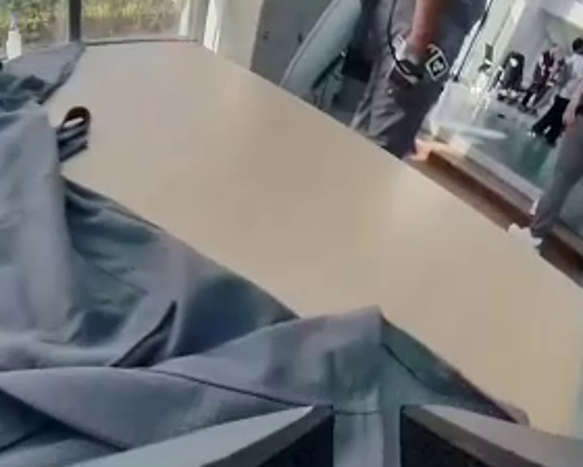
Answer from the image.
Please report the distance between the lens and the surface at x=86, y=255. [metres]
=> 0.208 m
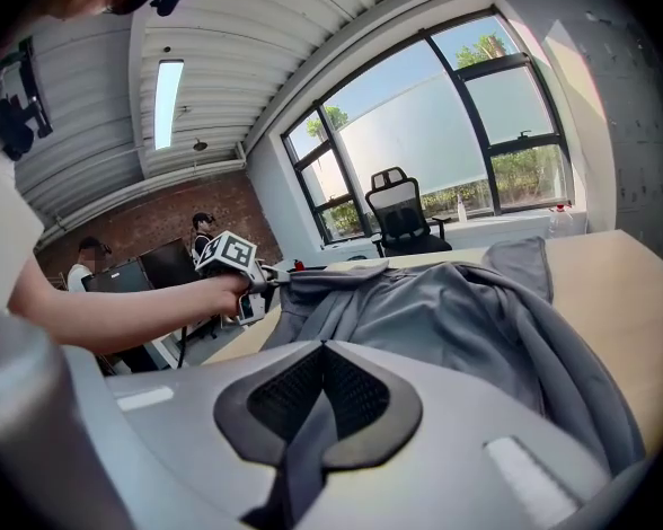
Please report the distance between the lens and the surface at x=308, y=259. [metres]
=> 3.006 m
